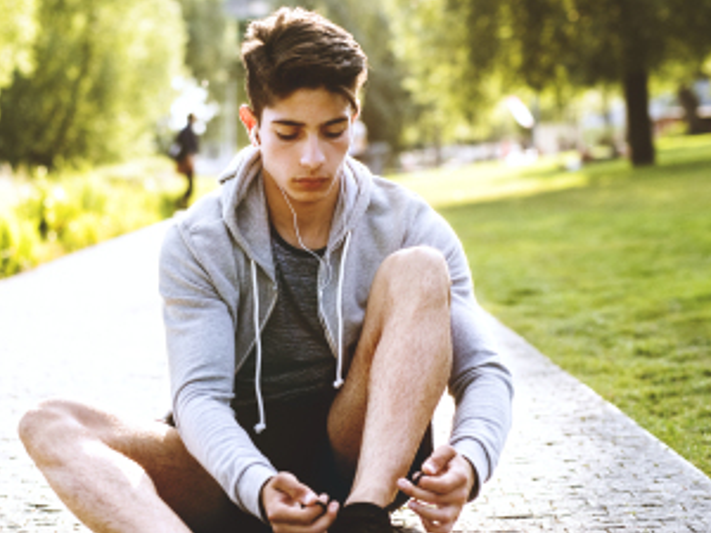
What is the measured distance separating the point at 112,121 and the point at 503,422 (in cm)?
2883

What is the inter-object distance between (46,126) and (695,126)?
24.8 meters

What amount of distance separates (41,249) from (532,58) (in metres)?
14.3

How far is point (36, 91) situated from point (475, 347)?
28.3m

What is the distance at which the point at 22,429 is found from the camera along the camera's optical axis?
107 inches

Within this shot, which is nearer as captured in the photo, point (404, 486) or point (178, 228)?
point (404, 486)

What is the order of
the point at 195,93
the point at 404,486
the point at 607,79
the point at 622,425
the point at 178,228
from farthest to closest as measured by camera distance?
the point at 195,93, the point at 607,79, the point at 622,425, the point at 178,228, the point at 404,486

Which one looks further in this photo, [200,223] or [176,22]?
[176,22]

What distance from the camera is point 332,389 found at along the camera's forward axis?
9.93 ft

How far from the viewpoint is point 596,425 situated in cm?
448

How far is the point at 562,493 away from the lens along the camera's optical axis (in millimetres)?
3608

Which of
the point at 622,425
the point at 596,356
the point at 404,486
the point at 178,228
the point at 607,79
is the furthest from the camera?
the point at 607,79

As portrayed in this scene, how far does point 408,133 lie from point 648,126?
27.9m

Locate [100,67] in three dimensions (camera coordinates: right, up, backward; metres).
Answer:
(-6.99, 5.48, -30.10)

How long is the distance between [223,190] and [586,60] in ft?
71.4

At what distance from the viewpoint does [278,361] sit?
9.82 ft

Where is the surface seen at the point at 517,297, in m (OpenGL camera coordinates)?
(1.17, -0.22, -8.40)

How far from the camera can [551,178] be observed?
26866 mm

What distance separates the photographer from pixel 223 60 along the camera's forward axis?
1767 inches

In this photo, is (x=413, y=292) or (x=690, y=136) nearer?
(x=413, y=292)

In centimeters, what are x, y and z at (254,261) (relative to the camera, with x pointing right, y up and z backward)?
(-26, 1, -291)

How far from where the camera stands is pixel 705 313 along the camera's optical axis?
6988 millimetres

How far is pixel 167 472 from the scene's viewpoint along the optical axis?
2.82 metres
